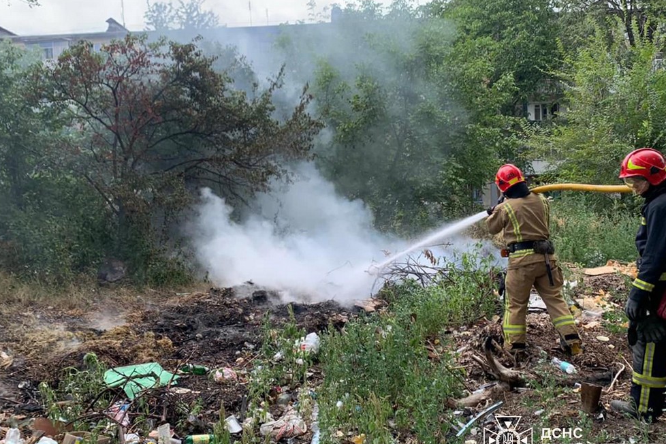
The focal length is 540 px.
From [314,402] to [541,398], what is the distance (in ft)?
5.44

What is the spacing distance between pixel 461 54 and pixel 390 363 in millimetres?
12300

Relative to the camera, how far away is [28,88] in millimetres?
9174

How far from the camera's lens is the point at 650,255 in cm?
342

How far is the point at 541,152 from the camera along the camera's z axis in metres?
14.1

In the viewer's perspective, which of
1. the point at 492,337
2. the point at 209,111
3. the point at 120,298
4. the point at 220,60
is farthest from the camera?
the point at 220,60

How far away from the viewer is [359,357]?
4.25m

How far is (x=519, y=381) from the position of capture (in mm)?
4217

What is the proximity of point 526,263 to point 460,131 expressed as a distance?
31.8 feet

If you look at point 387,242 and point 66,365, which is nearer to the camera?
point 66,365

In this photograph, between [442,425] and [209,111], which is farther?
[209,111]

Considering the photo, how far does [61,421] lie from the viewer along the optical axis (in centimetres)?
381

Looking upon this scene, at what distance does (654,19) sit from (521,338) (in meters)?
11.3

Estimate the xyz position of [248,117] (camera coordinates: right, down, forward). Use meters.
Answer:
(-1.64, -2.04, 10.54)

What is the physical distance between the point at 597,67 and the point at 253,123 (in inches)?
316

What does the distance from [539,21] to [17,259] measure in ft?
74.5

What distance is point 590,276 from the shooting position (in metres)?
7.87

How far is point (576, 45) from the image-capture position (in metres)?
20.4

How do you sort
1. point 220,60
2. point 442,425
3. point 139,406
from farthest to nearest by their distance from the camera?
point 220,60 > point 139,406 > point 442,425

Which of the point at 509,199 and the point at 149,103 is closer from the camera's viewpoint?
the point at 509,199

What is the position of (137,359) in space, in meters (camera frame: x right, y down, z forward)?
(-1.99, 1.40, 5.50)

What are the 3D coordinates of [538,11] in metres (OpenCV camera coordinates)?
(9.03, -9.22, 23.80)

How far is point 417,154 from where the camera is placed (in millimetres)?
13893
